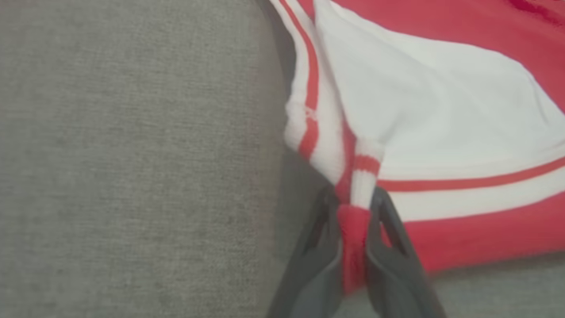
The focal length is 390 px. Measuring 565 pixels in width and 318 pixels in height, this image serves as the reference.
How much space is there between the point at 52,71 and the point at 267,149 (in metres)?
0.087

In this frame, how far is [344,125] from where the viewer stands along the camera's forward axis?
13.7 cm

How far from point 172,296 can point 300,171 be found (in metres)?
0.064

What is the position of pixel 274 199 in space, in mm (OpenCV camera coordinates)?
(-2, 16, 152)

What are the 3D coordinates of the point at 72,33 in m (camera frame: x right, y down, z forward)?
(-0.087, -0.052, 0.182)

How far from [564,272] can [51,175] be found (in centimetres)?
20.9

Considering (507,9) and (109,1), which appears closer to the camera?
(109,1)

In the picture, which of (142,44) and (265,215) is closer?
(265,215)

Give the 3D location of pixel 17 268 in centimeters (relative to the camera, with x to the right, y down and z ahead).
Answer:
(-7.8, 3.3, 12.9)

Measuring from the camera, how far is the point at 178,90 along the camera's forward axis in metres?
0.173

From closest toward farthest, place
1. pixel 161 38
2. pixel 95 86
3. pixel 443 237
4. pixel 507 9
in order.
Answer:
pixel 443 237 < pixel 95 86 < pixel 161 38 < pixel 507 9

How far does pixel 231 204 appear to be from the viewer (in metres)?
0.148

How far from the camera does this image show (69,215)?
139 mm

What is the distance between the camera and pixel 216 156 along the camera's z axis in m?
0.158

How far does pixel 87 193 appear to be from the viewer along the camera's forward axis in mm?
144

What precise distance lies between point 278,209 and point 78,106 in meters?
0.084

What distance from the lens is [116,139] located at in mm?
156

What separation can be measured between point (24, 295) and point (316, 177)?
3.94 inches

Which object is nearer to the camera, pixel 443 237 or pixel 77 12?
pixel 443 237

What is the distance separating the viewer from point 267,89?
0.181 metres

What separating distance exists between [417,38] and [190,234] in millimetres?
157

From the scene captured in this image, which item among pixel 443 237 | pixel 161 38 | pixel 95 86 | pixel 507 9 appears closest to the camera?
pixel 443 237

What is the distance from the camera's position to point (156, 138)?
0.159 metres
